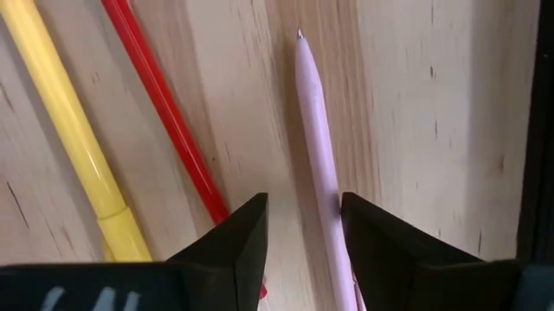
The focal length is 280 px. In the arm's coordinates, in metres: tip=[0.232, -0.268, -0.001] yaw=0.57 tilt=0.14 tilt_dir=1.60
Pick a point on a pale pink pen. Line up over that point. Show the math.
Pale pink pen: pixel (318, 147)
Spot straight below the gripper: (306, 195)
Gap right in the picture ≈ 0.003 m
Gap up in the picture ≈ 0.022 m
Picture right, in the arm's axes = (cos(yaw), sin(yaw)) = (cos(0.57), sin(0.57)) = (0.842, 0.540)
Picture up, in the arm's axes = (-sin(yaw), cos(yaw)) = (-0.540, 0.842)
Move = gap right · picture right + gap up · picture up = 0.003 · (0.842, 0.540) + 0.022 · (-0.540, 0.842) = (-0.009, 0.020) m
New position = tip + move = (0.232, -0.268) + (-0.009, 0.020) = (0.223, -0.248) m
Distance to move = √((-0.009)² + 0.020²) = 0.022 m
Already lined up (within 0.02 m)? 0.022 ≥ 0.02, so no
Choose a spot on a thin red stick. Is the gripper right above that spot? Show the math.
Thin red stick: pixel (170, 111)
Spot straight below the gripper: (306, 195)
Gap right in the picture ≈ -0.051 m
Gap up in the picture ≈ 0.035 m
Picture right, in the arm's axes = (cos(yaw), sin(yaw)) = (cos(0.57), sin(0.57)) = (0.842, 0.540)
Picture up, in the arm's axes = (-sin(yaw), cos(yaw)) = (-0.540, 0.842)
Move = gap right · picture right + gap up · picture up = -0.051 · (0.842, 0.540) + 0.035 · (-0.540, 0.842) = (-0.062, 0.002) m
New position = tip + move = (0.232, -0.268) + (-0.062, 0.002) = (0.170, -0.266) m
Distance to move = √((-0.062)² + 0.002²) = 0.062 m
Lined up (within 0.02 m)? 0.062 ≥ 0.02, so no
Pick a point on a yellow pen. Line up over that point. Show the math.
Yellow pen: pixel (68, 130)
Spot straight below the gripper: (306, 195)
Gap right in the picture ≈ -0.085 m
Gap up in the picture ≈ 0.029 m
Picture right, in the arm's axes = (cos(yaw), sin(yaw)) = (cos(0.57), sin(0.57)) = (0.842, 0.540)
Picture up, in the arm's axes = (-sin(yaw), cos(yaw)) = (-0.540, 0.842)
Move = gap right · picture right + gap up · picture up = -0.085 · (0.842, 0.540) + 0.029 · (-0.540, 0.842) = (-0.087, -0.021) m
New position = tip + move = (0.232, -0.268) + (-0.087, -0.021) = (0.145, -0.289) m
Distance to move = √((-0.087)² + (-0.021)²) = 0.089 m
Already lined up (within 0.02 m)? 0.089 ≥ 0.02, so no
